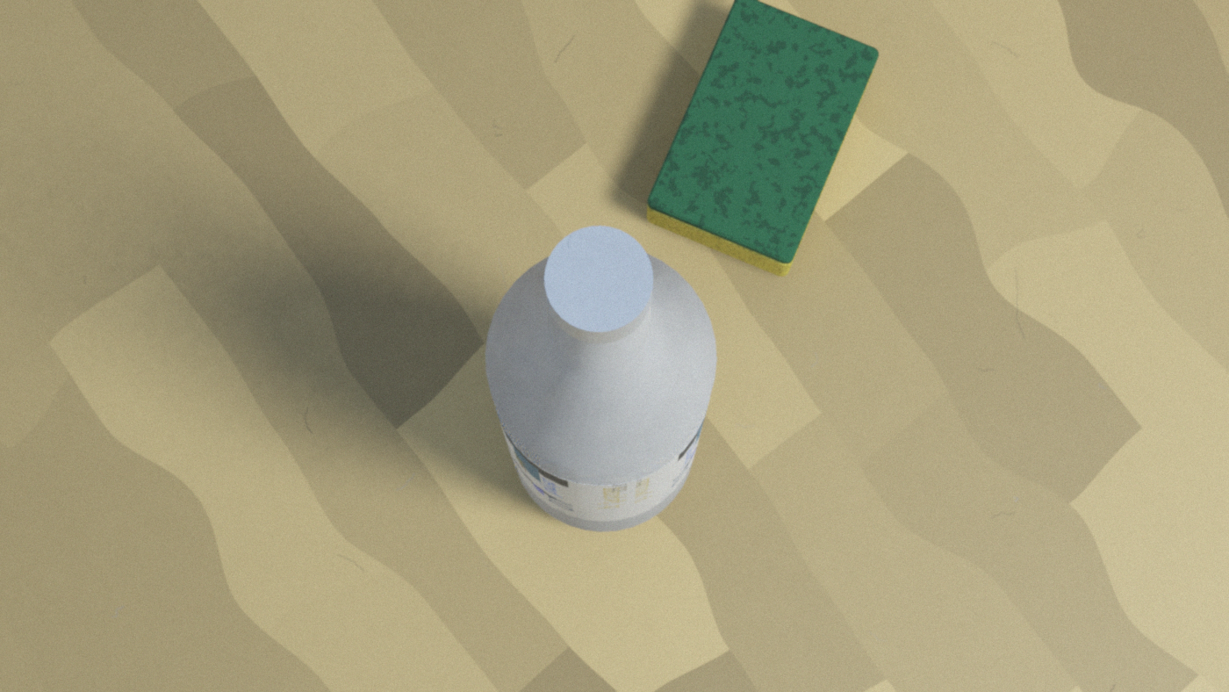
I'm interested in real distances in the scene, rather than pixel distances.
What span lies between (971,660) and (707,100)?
0.253 m

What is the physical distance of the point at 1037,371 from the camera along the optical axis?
890 mm

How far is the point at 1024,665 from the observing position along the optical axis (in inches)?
34.15

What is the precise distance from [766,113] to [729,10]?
0.213ft

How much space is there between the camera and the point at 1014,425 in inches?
34.89

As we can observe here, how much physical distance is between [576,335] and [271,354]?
1.053 feet

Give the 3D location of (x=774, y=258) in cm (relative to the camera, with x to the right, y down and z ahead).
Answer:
(6.5, -3.6, 87.1)

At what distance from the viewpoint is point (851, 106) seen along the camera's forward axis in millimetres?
881

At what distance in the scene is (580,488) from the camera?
2.440ft

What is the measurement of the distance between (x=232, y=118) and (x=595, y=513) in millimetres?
244

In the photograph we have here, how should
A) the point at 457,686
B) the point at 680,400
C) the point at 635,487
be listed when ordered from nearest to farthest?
1. the point at 680,400
2. the point at 635,487
3. the point at 457,686

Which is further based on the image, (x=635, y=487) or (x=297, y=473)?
(x=297, y=473)

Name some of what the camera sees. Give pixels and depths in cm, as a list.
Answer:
- bottle (601, 379): 65.0 cm

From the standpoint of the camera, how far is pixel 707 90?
88.2cm

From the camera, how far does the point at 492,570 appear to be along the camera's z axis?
0.874 metres

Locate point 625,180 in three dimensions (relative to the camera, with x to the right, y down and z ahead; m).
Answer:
(0.005, -0.070, 0.906)

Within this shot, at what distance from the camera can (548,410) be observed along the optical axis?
0.674 metres

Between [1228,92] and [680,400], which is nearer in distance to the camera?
[680,400]
